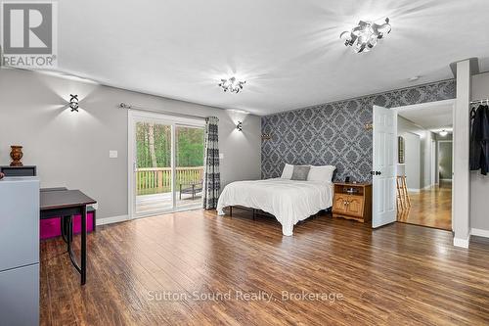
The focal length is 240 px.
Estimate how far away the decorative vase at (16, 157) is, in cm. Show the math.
Edges: (16, 145), (16, 166)
True size ≈ 29.4 cm
Size in pixels = 166 − 145 = 21 px
Depth = focal length × true size ÷ size in pixels = 240 × 29.4 ÷ 21 = 336.0 cm
